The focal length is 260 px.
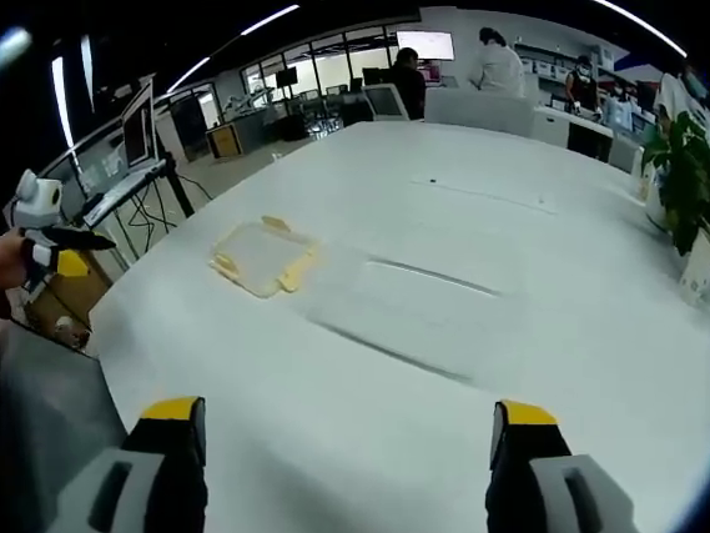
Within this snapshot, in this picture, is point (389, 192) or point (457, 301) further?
point (389, 192)

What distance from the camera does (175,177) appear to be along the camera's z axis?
697 millimetres

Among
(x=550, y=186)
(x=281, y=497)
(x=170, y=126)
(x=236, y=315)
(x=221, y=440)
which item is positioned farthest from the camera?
(x=170, y=126)

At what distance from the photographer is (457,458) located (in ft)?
0.455

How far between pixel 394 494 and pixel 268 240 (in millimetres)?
362

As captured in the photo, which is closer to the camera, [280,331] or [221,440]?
[221,440]

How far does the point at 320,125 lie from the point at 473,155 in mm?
4931

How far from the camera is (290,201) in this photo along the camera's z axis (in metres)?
0.486

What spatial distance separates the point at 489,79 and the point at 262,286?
2.308m

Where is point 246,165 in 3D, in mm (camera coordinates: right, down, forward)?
(-1761, -1676, 3830)

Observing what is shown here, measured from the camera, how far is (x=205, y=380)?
0.214 m

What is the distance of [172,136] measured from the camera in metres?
4.456

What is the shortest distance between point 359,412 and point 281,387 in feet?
0.237

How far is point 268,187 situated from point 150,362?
0.453 meters

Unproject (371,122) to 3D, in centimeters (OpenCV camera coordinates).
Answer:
(7.5, -63.2, 103.3)

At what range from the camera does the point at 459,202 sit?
39.6cm

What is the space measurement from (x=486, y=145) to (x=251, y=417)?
0.816m

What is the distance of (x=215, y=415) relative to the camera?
185mm

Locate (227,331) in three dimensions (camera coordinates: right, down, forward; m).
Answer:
(-0.140, 0.071, 0.260)

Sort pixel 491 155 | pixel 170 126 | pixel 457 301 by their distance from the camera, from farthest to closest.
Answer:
pixel 170 126 → pixel 491 155 → pixel 457 301

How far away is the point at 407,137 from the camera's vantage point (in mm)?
751

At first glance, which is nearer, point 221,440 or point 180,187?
point 221,440

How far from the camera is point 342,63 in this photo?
14.759ft
